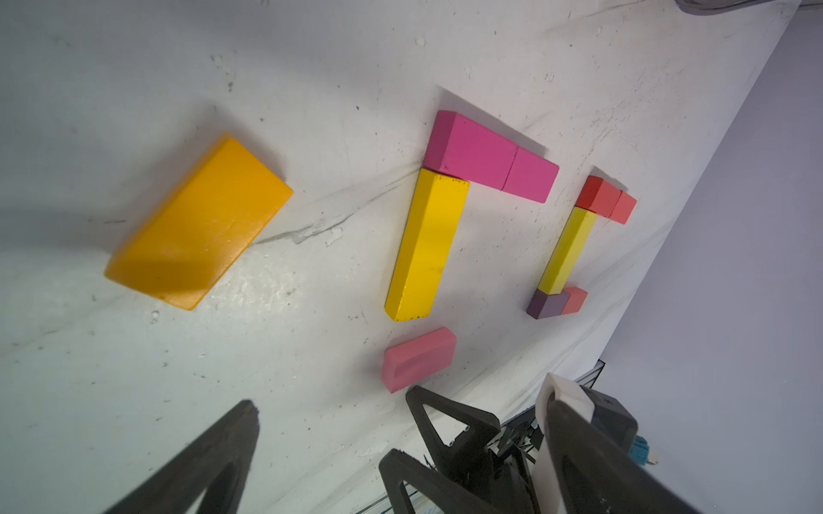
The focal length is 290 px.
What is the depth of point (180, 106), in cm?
9.7
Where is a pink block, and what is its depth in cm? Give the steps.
Pixel: (418, 357)
Opposite edges: (381, 374), (456, 341)
Size in pixels = √((456 - 381)² + (374 - 341)²) = 82 px
Real size ≈ 6.5 cm
Depth = focal length × real size / size in pixels = 290 × 6.5 / 82 = 23.0 cm
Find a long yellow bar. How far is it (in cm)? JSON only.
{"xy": [581, 220], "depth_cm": 28.3}
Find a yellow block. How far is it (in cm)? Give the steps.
Pixel: (209, 218)
Opposite edges: (144, 292), (259, 162)
Size in pixels = √((259 - 144)² + (292 - 162)²) = 174 px
Real size ≈ 5.8 cm
Depth = focal length × real size / size in pixels = 290 × 5.8 / 174 = 9.7 cm
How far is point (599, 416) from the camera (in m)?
0.178
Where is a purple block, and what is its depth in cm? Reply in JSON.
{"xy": [547, 306], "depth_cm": 31.4}
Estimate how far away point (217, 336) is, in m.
0.136
